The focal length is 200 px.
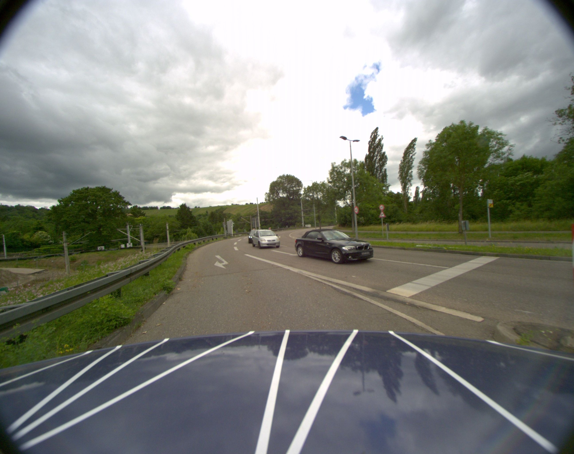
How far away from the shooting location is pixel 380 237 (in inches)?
828

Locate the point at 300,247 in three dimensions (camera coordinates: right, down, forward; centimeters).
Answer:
(61, 93, 1025)

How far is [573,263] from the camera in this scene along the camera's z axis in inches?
262

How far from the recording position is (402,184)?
134 feet

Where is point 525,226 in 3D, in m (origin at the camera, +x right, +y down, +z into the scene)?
(22.09, -0.24, 18.76)

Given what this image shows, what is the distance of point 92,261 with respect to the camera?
45.8m

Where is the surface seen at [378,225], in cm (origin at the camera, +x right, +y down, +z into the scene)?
(1721, -70, 3833)

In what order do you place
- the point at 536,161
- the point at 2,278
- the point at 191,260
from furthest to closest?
the point at 2,278 > the point at 536,161 > the point at 191,260

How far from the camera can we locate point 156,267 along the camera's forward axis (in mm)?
6575

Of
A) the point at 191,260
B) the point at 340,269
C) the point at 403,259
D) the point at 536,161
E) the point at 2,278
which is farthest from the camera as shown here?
the point at 2,278

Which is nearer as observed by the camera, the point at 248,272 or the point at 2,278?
the point at 248,272

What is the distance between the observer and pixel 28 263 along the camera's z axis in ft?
145

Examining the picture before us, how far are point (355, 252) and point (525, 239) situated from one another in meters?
14.0

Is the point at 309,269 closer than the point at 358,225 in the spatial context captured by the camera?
Yes

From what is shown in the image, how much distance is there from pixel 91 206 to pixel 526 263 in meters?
81.5

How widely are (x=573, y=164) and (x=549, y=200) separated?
6794 millimetres

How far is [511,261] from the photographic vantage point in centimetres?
782

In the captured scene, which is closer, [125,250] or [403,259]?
[403,259]

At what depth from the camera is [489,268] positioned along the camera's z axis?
22.8 ft

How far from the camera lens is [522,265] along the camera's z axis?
716 cm

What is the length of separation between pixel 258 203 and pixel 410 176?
42.1 metres

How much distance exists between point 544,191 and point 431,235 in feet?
53.4

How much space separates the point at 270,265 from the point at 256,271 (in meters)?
1.29
